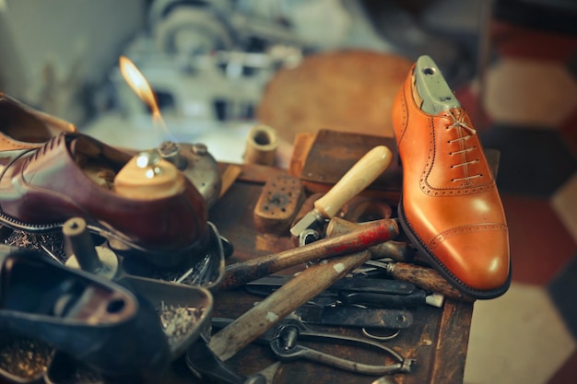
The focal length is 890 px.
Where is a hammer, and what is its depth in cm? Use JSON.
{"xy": [311, 252], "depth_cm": 87.3}
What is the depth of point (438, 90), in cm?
92.6
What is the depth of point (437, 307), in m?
0.882
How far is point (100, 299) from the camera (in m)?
0.732
